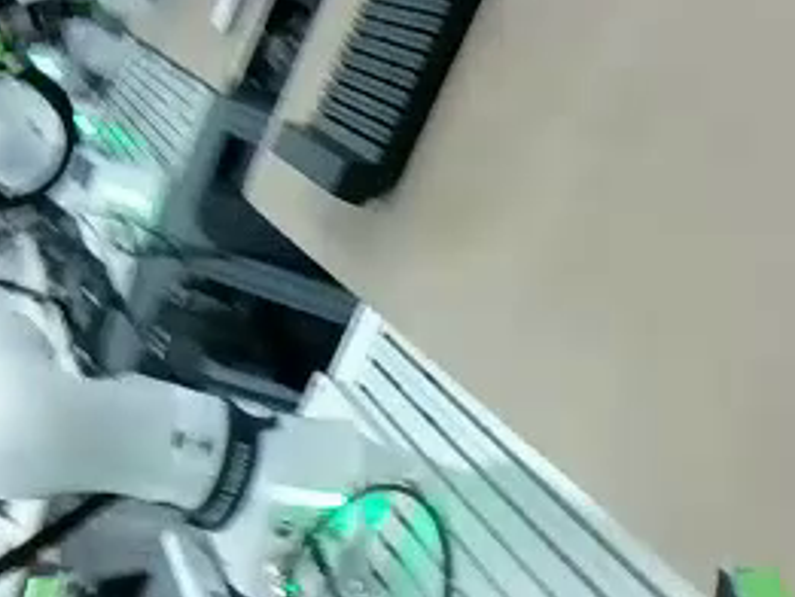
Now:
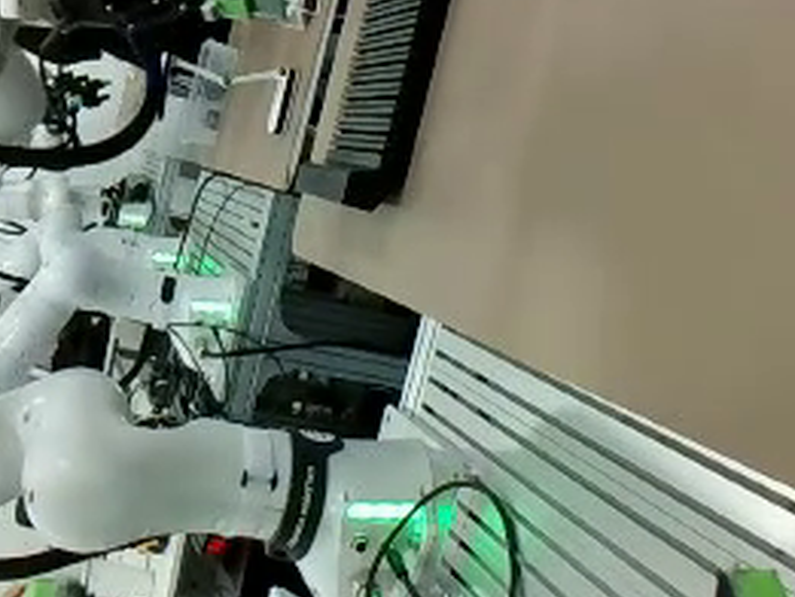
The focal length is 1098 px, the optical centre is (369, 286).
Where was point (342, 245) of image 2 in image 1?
[321, 231]
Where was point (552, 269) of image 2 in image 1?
[577, 359]
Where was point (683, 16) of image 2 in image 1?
[786, 145]
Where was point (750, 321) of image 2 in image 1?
out of view
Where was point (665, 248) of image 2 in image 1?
[723, 397]
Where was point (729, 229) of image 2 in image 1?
out of view
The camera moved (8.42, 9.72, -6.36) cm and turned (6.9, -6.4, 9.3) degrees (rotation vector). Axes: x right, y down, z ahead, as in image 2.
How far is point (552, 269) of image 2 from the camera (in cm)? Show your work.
In image 1: (577, 359)
Lens distortion: small
With the camera's turn undone = (577, 359) rotated by (-6.9, 6.4, -9.3) degrees = (731, 451)
Parallax in y = 451 - 269 = 182 px
Pixels from centre = 451 - 286 = 165 px
Depth = (focal length * move down - pixels from centre * move ahead) / parallax = (1098 * 9.72 - 165 * (-6.36)) / 182 = (10672.56 - (-1049.4)) / 182 = 11721.96 / 182 = 64.4 cm
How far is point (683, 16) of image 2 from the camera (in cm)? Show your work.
In image 1: (786, 145)
Lens distortion: too large to triangulate
Depth by eye: about 55.4 cm
